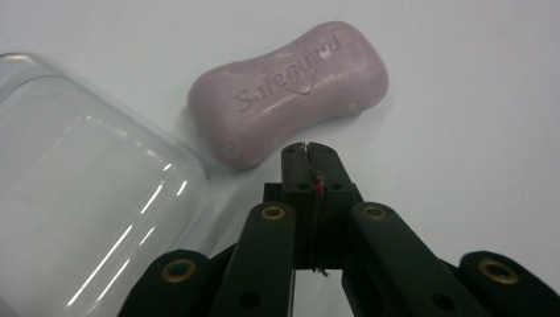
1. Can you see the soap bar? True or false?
true
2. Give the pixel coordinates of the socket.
I can't spot any socket.
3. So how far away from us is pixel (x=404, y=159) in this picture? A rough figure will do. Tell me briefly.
Roughly 14 centimeters from the viewpoint.
